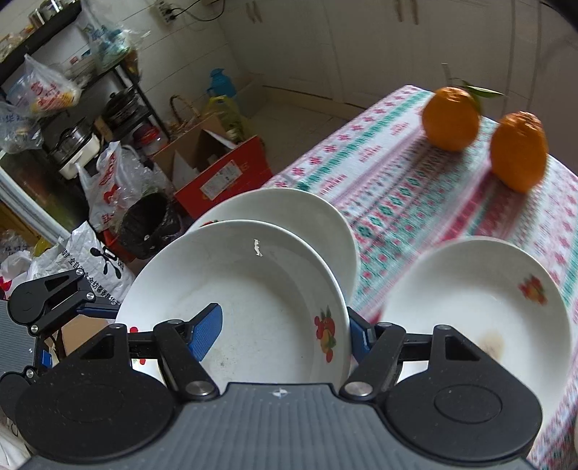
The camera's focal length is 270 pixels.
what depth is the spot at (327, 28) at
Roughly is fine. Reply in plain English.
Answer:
Seen from the camera, the spot at (327, 28) lies at a depth of 33 inches.
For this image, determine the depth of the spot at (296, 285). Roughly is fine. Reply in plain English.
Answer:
The spot at (296, 285) appears at a camera distance of 6 inches.
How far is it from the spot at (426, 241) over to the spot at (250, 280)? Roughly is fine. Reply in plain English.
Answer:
The segment joining the spot at (426, 241) and the spot at (250, 280) has a length of 7 inches.
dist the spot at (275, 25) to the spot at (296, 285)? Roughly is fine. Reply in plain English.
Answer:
The spot at (296, 285) lies at a distance from the spot at (275, 25) of about 55 inches.
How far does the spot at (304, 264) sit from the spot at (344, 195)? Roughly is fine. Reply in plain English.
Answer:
The estimated distance from the spot at (304, 264) to the spot at (344, 195) is 6 inches.
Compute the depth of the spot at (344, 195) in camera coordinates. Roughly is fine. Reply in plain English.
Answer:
The camera is separated from the spot at (344, 195) by 11 inches.
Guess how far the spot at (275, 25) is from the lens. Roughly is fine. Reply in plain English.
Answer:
From the viewpoint of this photo, the spot at (275, 25) is 39 inches away.
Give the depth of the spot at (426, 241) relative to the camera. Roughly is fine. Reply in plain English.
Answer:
From where the picture was taken, the spot at (426, 241) is about 9 inches away.
